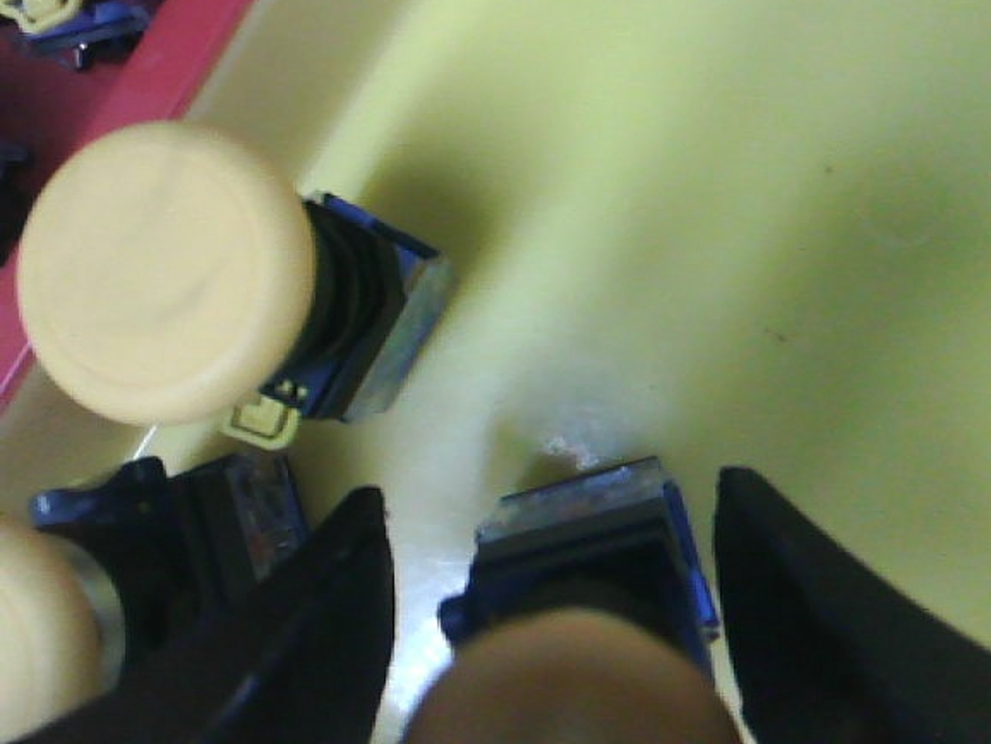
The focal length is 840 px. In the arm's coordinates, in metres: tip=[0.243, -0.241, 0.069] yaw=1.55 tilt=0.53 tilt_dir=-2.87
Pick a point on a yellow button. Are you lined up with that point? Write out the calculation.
Yellow button: at (168, 254)
Going straight down, the gripper lands at: (566, 543)
Offset right in the image: about -0.044 m
Offset up in the image: about 0.038 m
Image right, in the arm's axes = (cos(yaw), sin(yaw)) = (cos(1.55), sin(1.55)) = (0.021, 1.000)
Image up, in the arm's axes = (-sin(yaw), cos(yaw)) = (-1.000, 0.021)
Move = offset right * image right + offset up * image up = -0.044 * (0.021, 1.000) + 0.038 * (-1.000, 0.021) = (-0.039, -0.043) m
Goal = tip + move = (0.243, -0.241) + (-0.039, -0.043) = (0.204, -0.284) m
Distance to move = sqrt((-0.039)^2 + (-0.043)^2) = 0.058 m
Lined up (within 0.02 m)? 0.058 >= 0.02, so no
